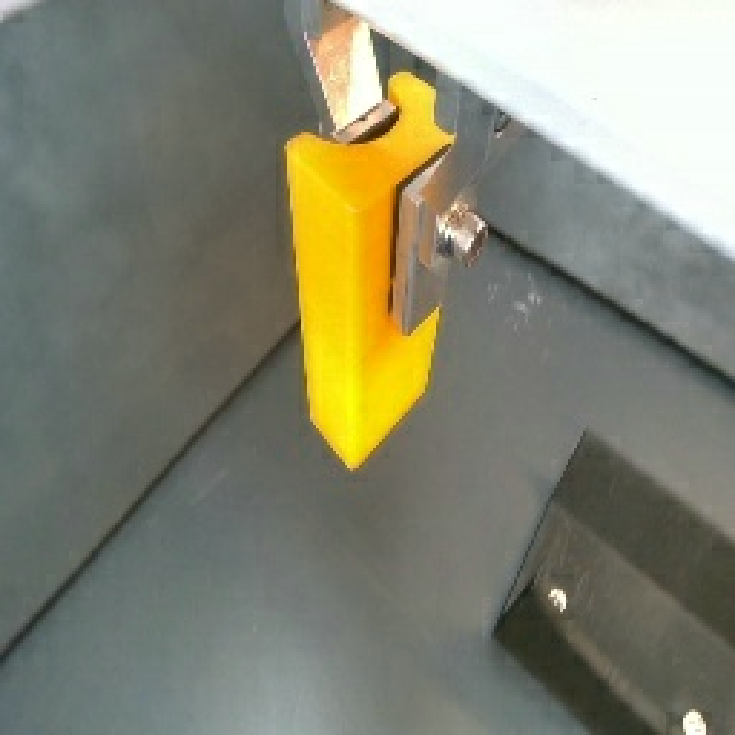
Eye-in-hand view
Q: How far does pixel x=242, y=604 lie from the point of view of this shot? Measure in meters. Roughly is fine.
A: 0.27
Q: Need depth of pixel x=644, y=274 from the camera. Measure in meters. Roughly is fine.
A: 0.35
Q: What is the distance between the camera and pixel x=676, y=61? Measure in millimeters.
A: 64
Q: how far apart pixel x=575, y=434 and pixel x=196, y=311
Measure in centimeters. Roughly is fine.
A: 27
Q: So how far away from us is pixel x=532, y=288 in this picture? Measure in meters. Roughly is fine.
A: 0.38
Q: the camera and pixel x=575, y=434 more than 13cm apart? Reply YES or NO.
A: YES
